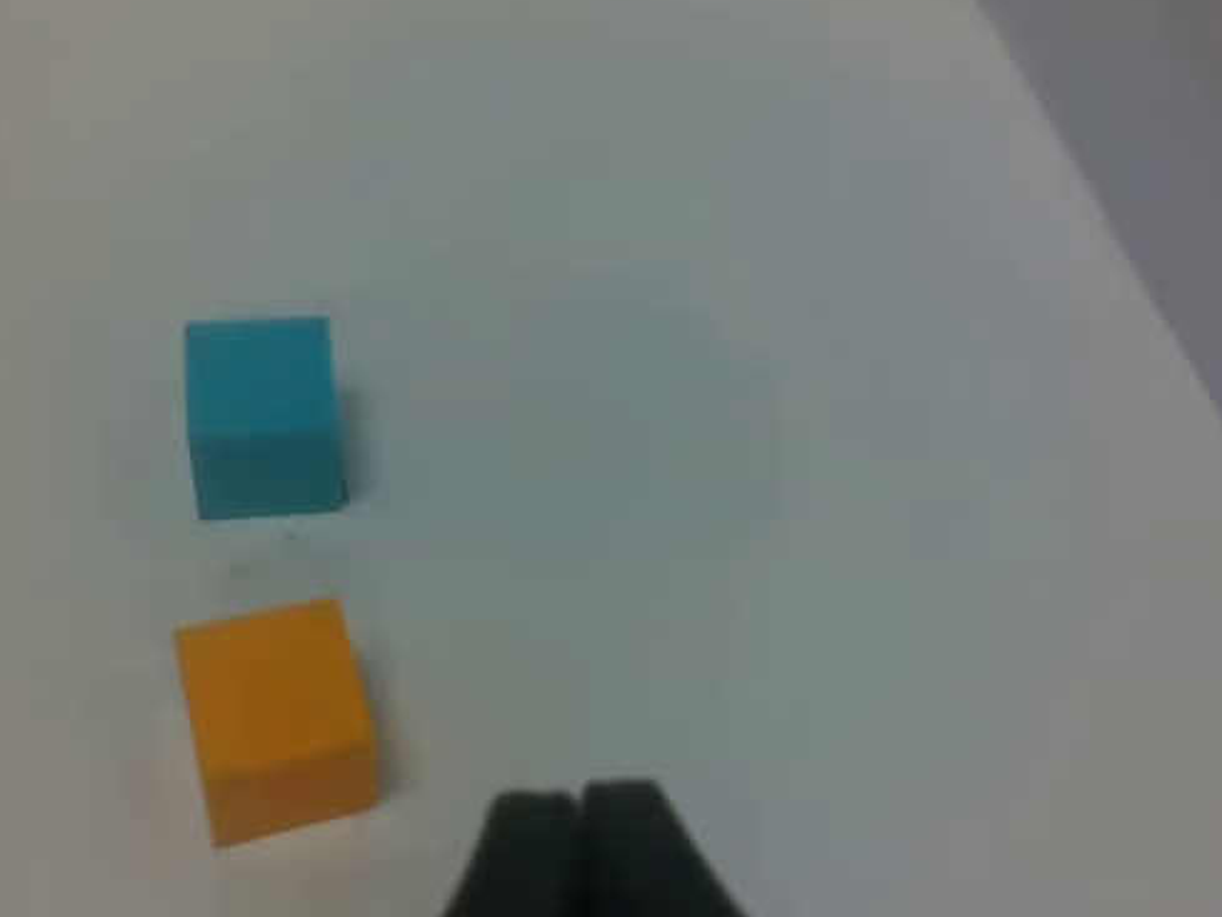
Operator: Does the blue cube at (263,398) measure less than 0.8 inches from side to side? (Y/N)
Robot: N
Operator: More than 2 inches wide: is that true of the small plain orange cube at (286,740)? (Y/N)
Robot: N
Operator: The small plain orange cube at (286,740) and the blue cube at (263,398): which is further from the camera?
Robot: blue cube
